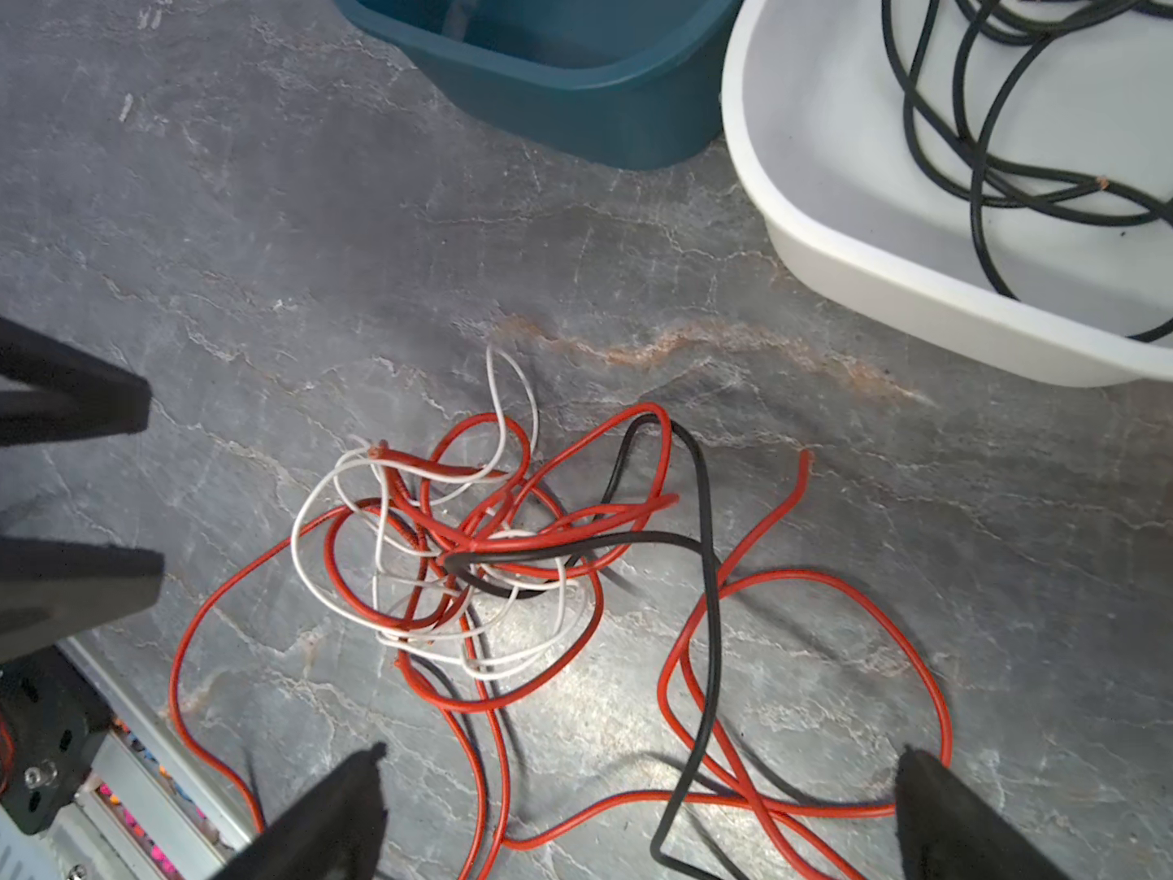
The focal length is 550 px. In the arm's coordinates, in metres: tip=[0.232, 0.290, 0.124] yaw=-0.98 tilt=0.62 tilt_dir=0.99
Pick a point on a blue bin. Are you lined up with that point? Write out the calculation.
Blue bin: pixel (598, 76)
Spot straight below the gripper: (707, 650)
Gap right in the image ≈ -0.022 m
Gap up in the image ≈ 0.161 m
Image right, in the arm's axes = (cos(yaw), sin(yaw)) = (cos(-0.98), sin(-0.98)) = (0.557, -0.830)
Image up, in the arm's axes = (-sin(yaw), cos(yaw)) = (0.830, 0.557)
Move = gap right × image right + gap up × image up = -0.022 × (0.557, -0.830) + 0.161 × (0.830, 0.557) = (0.121, 0.108) m
New position = tip + move = (0.232, 0.290) + (0.121, 0.108) = (0.353, 0.398) m
Length of the move = √(0.121² + 0.108²) = 0.162 m
Lined up (within 0.02 m)? 0.162 ≥ 0.02, so no
